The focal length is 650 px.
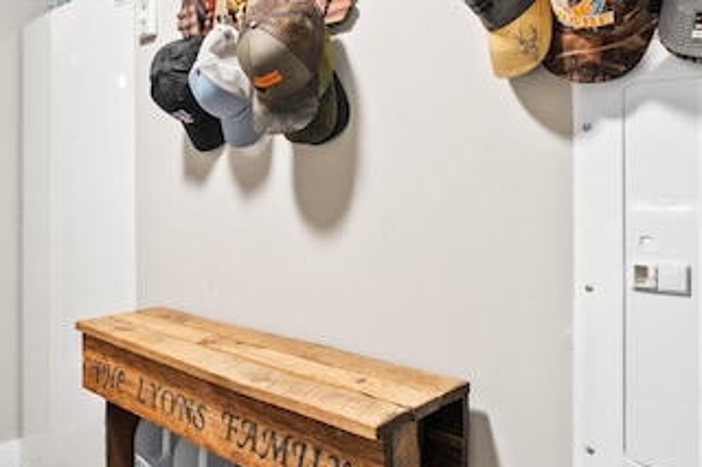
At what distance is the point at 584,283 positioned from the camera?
45.0 inches

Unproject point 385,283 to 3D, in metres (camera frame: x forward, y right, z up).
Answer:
(1.37, 0.06, -0.10)

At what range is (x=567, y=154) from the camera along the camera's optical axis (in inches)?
45.4

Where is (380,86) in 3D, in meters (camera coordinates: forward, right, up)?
(1.35, 0.05, 0.31)

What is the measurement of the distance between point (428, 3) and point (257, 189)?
1.95ft

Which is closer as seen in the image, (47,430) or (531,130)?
(531,130)

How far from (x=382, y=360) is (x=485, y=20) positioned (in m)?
0.69

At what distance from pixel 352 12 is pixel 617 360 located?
82 centimetres

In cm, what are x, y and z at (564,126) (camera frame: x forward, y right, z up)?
(115, 35, 18)

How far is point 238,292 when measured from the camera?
5.37ft

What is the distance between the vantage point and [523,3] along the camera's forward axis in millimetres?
1057

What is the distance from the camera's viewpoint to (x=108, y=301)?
199 centimetres

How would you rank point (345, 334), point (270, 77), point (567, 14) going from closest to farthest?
point (567, 14)
point (270, 77)
point (345, 334)

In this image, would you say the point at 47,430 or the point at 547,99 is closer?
the point at 547,99

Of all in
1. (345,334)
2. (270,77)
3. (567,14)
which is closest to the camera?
(567,14)

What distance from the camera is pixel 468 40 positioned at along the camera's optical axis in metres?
1.23

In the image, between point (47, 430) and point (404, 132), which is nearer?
point (404, 132)

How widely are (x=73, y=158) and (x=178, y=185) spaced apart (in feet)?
1.95

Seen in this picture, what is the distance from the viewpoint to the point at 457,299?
1277 millimetres

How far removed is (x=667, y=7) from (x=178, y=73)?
1003mm

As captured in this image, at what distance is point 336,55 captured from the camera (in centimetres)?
141

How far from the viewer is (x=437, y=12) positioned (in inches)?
49.6

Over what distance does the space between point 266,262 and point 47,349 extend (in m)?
1.21
